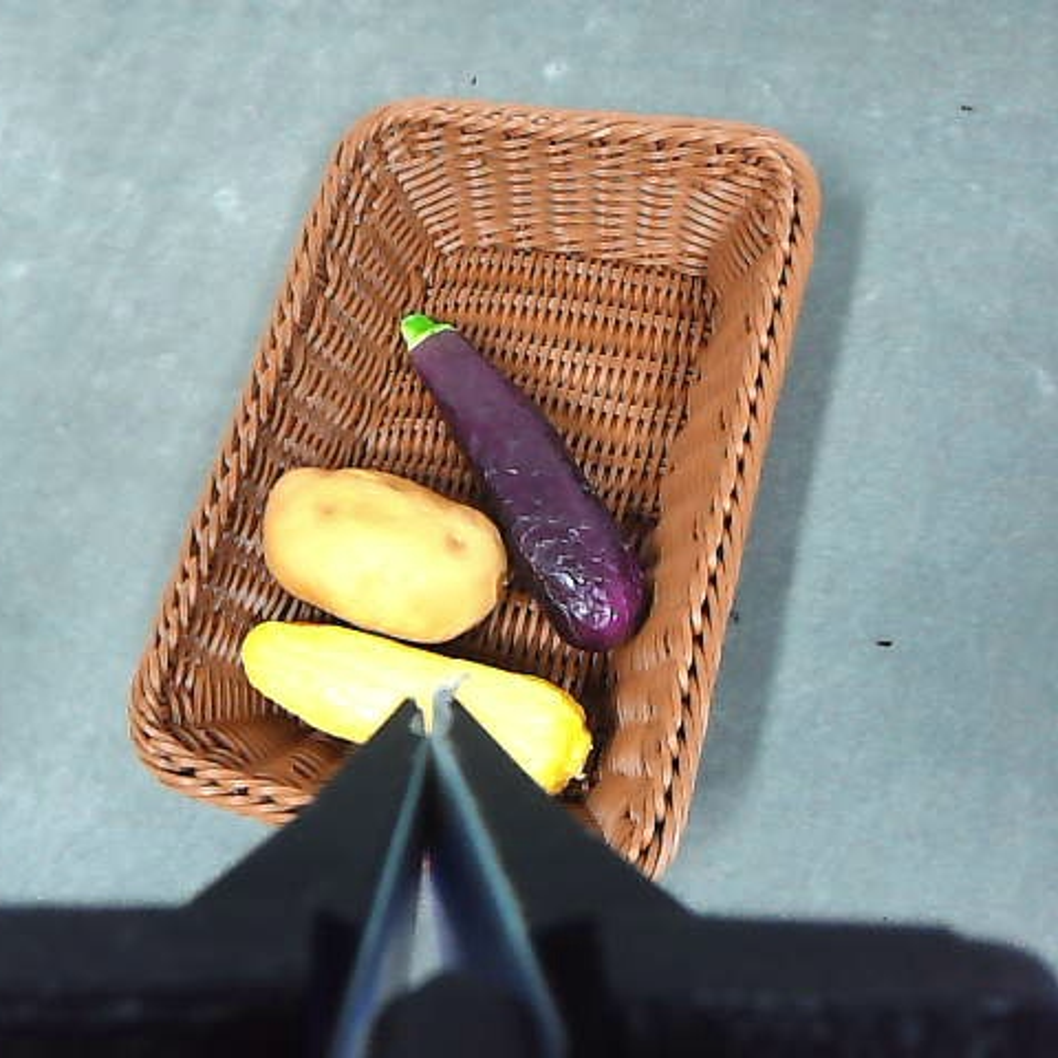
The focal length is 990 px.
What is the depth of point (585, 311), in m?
0.43
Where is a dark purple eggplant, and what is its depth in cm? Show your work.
Position in the image: (532, 492)
Opposite edges: (485, 497), (565, 450)
Size in pixels = sqrt((565 - 485)^2 + (497 - 450)^2) = 93 px
True size: about 3.4 cm
Depth = focal length * true size / size in pixels = 990 * 3.4 / 93 = 36.2 cm
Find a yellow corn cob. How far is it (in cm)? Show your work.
Position in the image: (360, 677)
Opposite edges: (240, 658), (591, 746)
Size in pixels = sqrt((591 - 240)^2 + (746 - 658)^2) = 362 px
True size: about 13.2 cm
Depth = focal length * true size / size in pixels = 990 * 13.2 / 362 = 36.1 cm
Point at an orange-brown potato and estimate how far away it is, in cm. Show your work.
Position in the image: (382, 552)
Opposite edges: (264, 523), (505, 583)
Size in pixels = sqrt((505 - 264)^2 + (583 - 523)^2) = 248 px
True size: about 9.1 cm
Depth = focal length * true size / size in pixels = 990 * 9.1 / 248 = 36.3 cm
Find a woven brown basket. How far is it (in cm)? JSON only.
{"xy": [691, 530], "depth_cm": 34.8}
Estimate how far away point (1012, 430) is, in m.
0.38
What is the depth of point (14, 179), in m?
0.52
